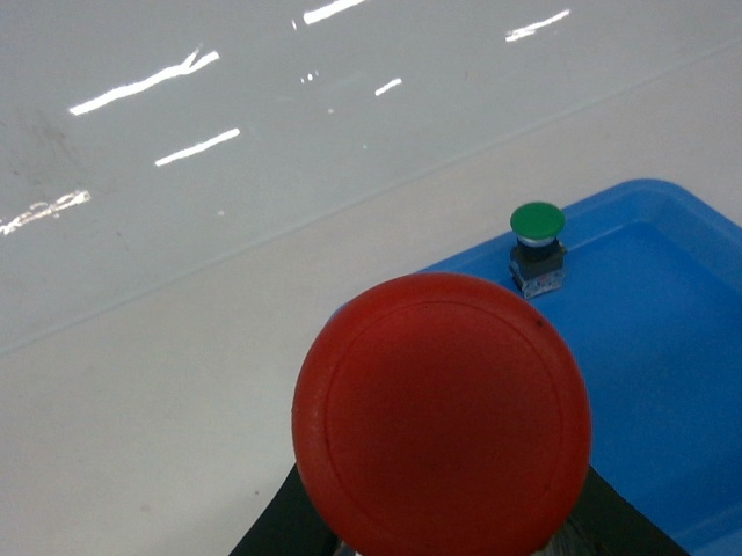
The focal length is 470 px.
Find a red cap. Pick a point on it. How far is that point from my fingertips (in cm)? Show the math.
Where the fingertips would meet: pixel (421, 395), depth ≈ 10.0 cm
Red cap: pixel (441, 422), depth ≈ 6.0 cm
Forward = object depth − fingertip depth = 6.0 − 10.0 = -4.0 cm
Right of the fingertips ≈ -0.1 cm
Down from the fingertips ≈ -0.6 cm
Total distance = √(forward² + right² + down²) = √((-4.0)² + (-0.1)² + (-0.6)²) = 4.0 cm
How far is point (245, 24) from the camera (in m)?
0.447
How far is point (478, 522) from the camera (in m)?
0.058
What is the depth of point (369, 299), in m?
0.066
